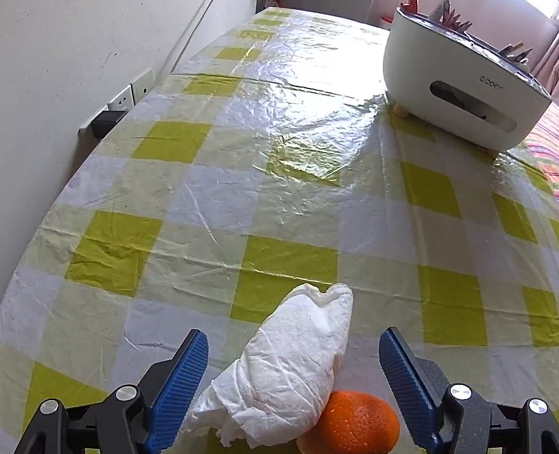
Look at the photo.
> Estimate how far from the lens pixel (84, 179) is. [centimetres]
Its depth is about 19.8 cm.
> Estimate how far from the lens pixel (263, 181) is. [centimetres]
Its depth is about 21.1 cm.
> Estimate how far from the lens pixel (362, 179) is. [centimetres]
Its depth is about 22.6 cm.
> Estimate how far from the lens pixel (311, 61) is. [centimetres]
Its depth is about 37.4 cm.
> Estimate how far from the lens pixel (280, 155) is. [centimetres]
Its depth is about 23.1 cm.
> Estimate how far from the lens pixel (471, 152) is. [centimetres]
Its depth is about 28.9 cm.
